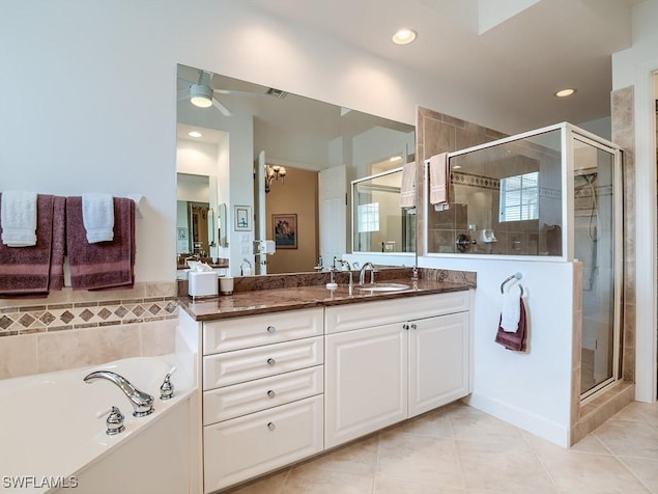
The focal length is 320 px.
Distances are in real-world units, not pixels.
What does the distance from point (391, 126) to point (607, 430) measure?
2536 millimetres

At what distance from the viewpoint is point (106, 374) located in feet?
3.77

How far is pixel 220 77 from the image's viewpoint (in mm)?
1946

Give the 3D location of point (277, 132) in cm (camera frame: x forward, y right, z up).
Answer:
(217, -35, 77)

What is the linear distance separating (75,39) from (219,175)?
35.5 inches

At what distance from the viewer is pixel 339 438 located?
5.70ft

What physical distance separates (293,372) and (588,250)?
7.01ft

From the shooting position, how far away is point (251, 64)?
2.04 meters

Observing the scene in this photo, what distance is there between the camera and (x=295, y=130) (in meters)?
2.25

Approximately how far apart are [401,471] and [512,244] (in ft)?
5.64

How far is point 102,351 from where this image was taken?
5.36 feet

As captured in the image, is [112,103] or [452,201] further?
[452,201]

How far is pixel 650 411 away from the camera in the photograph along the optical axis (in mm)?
2211

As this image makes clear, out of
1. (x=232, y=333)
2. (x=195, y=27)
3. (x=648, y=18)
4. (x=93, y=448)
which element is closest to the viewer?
(x=93, y=448)

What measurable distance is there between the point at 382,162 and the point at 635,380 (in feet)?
8.13

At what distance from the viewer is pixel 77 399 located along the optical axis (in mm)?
1474

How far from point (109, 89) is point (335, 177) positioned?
1433mm

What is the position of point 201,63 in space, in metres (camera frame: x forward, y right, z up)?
(1.88, -0.74, 1.06)

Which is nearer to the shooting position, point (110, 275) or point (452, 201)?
point (110, 275)

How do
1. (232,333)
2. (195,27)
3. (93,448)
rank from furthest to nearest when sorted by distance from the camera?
(195,27) → (232,333) → (93,448)

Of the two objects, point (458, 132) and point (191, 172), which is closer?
point (191, 172)

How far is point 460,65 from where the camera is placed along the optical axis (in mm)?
2700

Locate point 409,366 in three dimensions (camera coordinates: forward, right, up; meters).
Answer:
(2.00, 0.50, -0.74)
